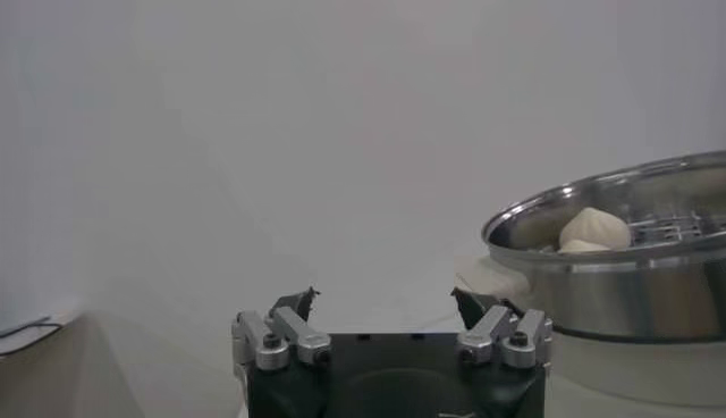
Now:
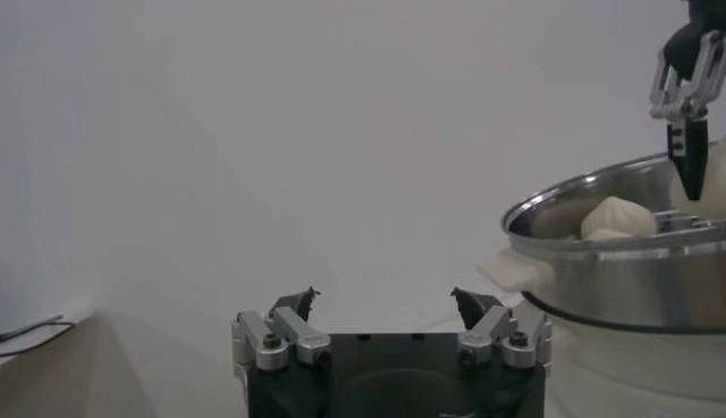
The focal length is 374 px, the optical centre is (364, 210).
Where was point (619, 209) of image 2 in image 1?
[596, 220]
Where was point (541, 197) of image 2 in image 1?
[521, 206]
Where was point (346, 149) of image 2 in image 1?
[336, 155]
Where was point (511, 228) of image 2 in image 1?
[490, 238]
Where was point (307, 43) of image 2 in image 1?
[299, 50]
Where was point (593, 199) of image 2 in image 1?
[571, 209]
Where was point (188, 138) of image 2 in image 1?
[179, 141]
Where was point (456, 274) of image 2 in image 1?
[443, 278]
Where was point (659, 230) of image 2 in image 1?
[633, 241]
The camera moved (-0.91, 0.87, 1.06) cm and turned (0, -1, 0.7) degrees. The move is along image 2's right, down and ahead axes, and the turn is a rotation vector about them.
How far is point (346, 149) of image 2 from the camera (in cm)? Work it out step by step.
In image 1: (336, 155)
Lens distortion: small
Corrected for the turn = (336, 155) rotated by (0, 1, -0.7) degrees = (342, 155)
Parallax in y = 155 - 149 = 6 px, too small to triangulate
Estimated depth ≈ 66.8 cm
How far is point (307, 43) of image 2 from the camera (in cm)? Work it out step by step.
In image 1: (299, 50)
Lens distortion: small
Corrected for the turn = (299, 50) rotated by (0, 1, -0.7) degrees = (304, 51)
Parallax in y = 51 - 43 = 8 px, too small to triangulate
Estimated depth ≈ 63.4 cm
